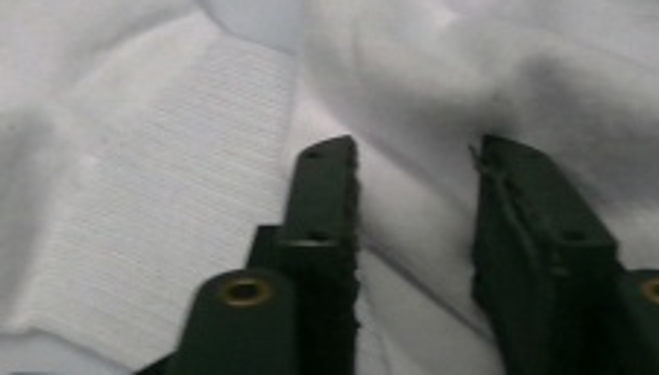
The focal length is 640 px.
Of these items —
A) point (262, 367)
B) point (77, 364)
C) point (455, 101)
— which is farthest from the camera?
point (77, 364)

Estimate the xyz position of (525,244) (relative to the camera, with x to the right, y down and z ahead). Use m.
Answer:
(0.023, 0.007, 0.075)

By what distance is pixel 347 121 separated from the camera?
103 millimetres

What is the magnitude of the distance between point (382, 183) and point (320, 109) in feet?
0.058

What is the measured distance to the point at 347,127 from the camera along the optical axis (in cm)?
10.3

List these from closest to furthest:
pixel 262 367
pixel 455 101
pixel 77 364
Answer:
pixel 262 367 < pixel 455 101 < pixel 77 364

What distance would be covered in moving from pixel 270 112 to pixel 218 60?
0.063ft

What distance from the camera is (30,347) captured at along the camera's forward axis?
0.399 feet

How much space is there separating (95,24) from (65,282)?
0.056 m

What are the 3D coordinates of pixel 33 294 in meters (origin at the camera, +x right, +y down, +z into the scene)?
(-0.056, 0.020, 0.126)

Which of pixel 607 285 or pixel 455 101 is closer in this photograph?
pixel 607 285

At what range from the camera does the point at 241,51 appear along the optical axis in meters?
0.143

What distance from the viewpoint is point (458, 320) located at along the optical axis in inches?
3.70

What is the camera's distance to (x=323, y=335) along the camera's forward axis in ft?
0.244

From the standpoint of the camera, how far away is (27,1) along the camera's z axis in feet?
0.465

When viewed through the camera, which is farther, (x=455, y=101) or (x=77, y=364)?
(x=77, y=364)

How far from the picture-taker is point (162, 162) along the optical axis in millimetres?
134

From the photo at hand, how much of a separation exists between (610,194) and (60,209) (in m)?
0.104

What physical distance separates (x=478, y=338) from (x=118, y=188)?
7.9 centimetres

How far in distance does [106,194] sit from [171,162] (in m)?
0.014

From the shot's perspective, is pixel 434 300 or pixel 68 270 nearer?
pixel 434 300

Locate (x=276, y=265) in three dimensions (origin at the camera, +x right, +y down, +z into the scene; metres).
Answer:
(-0.006, 0.009, 0.073)

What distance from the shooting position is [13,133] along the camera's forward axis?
5.03 inches
